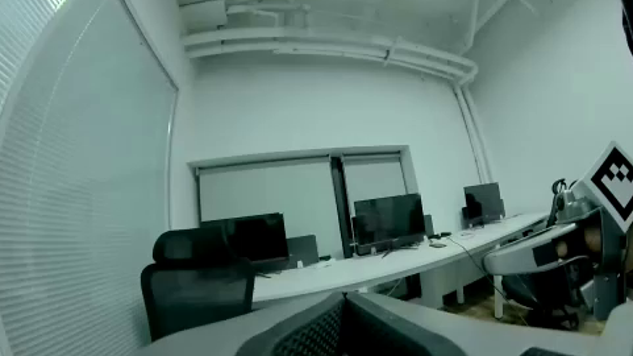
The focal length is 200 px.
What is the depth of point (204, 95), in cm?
175.6
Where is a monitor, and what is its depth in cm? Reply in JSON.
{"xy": [390, 219], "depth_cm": 173.0}
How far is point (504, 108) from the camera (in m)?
2.20
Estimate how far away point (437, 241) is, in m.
1.73
